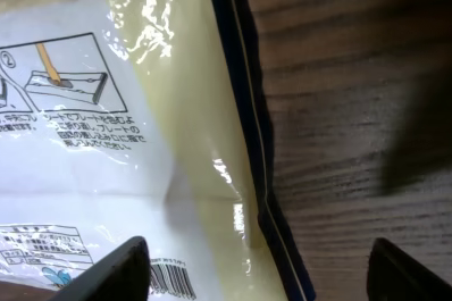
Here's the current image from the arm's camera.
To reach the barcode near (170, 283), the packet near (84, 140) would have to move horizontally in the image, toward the right.
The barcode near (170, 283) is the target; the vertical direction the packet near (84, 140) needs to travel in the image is down.
